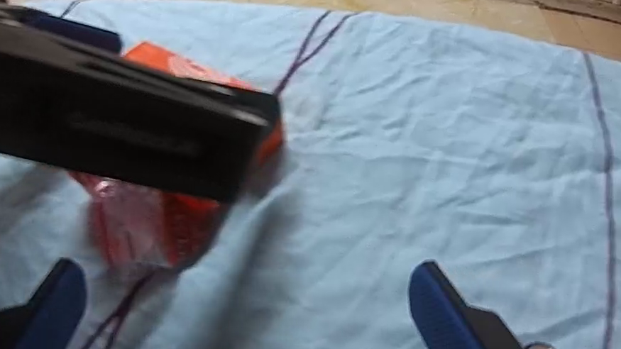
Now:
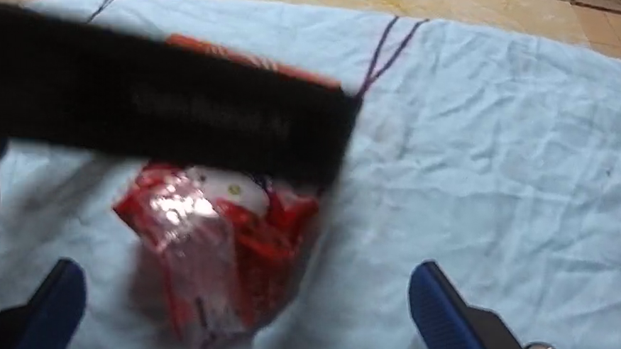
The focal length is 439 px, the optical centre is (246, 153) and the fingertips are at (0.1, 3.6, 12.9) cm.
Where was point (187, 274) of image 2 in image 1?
[119, 216]
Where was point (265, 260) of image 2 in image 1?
[189, 208]
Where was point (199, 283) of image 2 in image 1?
[128, 222]
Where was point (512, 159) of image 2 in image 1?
[422, 128]
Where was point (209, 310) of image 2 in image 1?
[137, 244]
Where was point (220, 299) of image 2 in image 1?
[147, 238]
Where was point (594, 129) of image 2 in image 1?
[508, 102]
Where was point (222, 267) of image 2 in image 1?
[149, 209]
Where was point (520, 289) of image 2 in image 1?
[424, 238]
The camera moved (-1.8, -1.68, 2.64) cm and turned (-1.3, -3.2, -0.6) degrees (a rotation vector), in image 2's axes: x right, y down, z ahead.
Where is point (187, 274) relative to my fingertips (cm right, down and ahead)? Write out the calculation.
Match in image 1: (119, 216)
Lens distortion: small
Without the rotation = (119, 216) rotated by (1.3, 3.2, 0.6) degrees = (145, 204)
Parallax in y = 204 − 274 = -70 px
Pixels from centre = 204 − 153 = 51 px
Depth = (focal length × move down − pixels from centre × move ahead) ÷ parallax = (439 × (-1.68) − 51 × 2.64) ÷ (-70) = (-737.52 − 134.64) ÷ (-70) = -872.16 ÷ (-70) = 12.5 cm
Right of the camera ≈ -1.7 cm
Down from the camera ≈ 3.6 cm
From the fingertips = (right, down, depth) − fingertips = (-1.7, 3.6, 12.5) − (0.1, 3.6, 12.9) = (-1.8, 0.0, -0.4) cm
Between the fingers? yes
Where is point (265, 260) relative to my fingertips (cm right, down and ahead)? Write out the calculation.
Match in image 1: (189, 208)
Lens distortion: small
Without the rotation = (189, 208) rotated by (1.3, 3.2, 0.6) degrees = (213, 197)
Parallax in y = 197 − 260 = -63 px
Pixels from centre = 197 − 153 = 44 px
Depth = (focal length × move down − pixels from centre × move ahead) ÷ parallax = (439 × (-1.68) − 44 × 2.64) ÷ (-63) = (-737.52 − 116.16) ÷ (-63) = -853.68 ÷ (-63) = 13.6 cm
Right of the camera = (x − centre x) × depth ÷ focal length = (265 − 246) × 13.6 ÷ 439 = 0.6 cm
Down from the camera = (y − centre y) × depth ÷ focal length = (260 − 153) × 13.6 ÷ 439 = 3.3 cm
From the fingertips = (right, down, depth) − fingertips = (0.6, 3.3, 13.6) − (0.1, 3.6, 12.9) = (0.5, -0.3, 0.7) cm
Between the fingers? maybe
